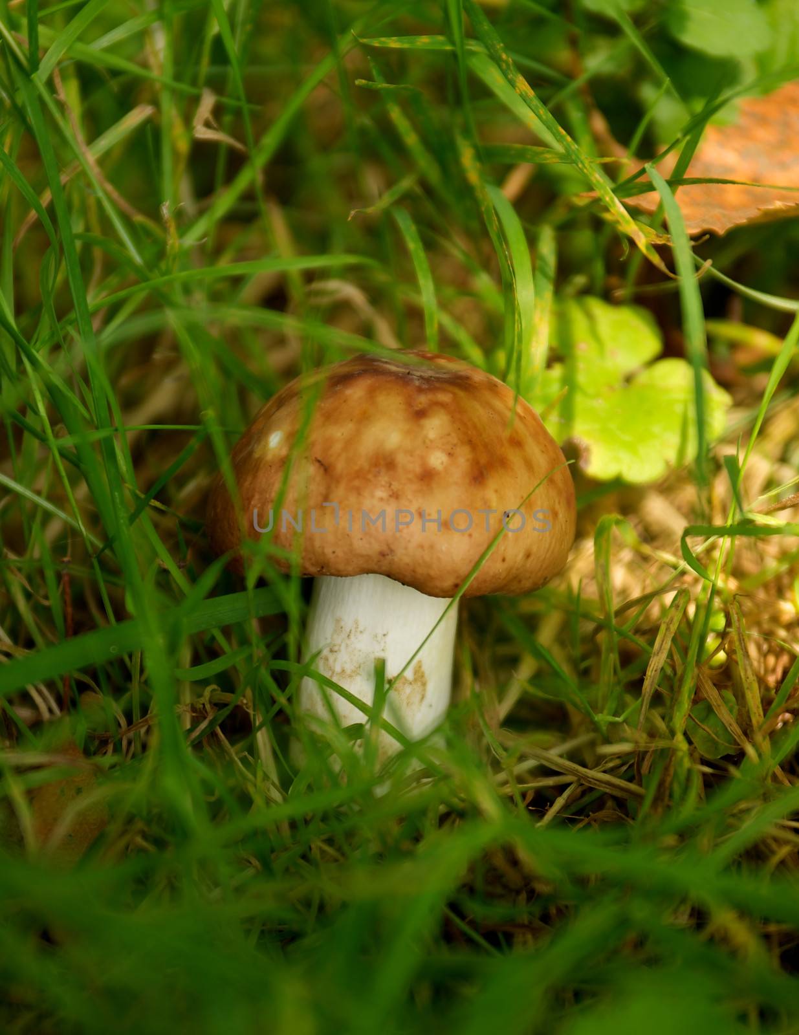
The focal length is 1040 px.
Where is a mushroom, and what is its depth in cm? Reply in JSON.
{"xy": [396, 517], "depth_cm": 18.2}
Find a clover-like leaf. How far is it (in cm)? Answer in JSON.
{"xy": [622, 394], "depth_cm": 24.9}
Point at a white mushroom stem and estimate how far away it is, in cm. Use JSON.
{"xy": [371, 638], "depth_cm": 20.8}
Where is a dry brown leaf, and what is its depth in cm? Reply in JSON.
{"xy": [68, 810], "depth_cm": 17.4}
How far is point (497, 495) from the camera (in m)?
0.187
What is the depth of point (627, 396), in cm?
24.8
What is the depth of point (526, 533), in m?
0.190
